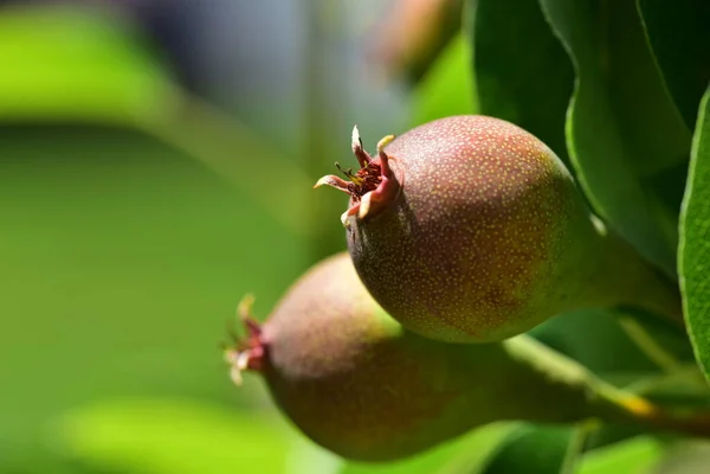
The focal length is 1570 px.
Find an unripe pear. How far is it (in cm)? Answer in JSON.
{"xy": [400, 373], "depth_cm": 17.4}
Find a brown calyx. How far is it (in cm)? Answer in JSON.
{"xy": [366, 180], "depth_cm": 15.5}
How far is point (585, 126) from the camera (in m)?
0.172
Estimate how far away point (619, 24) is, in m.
0.180
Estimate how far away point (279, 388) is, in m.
0.182
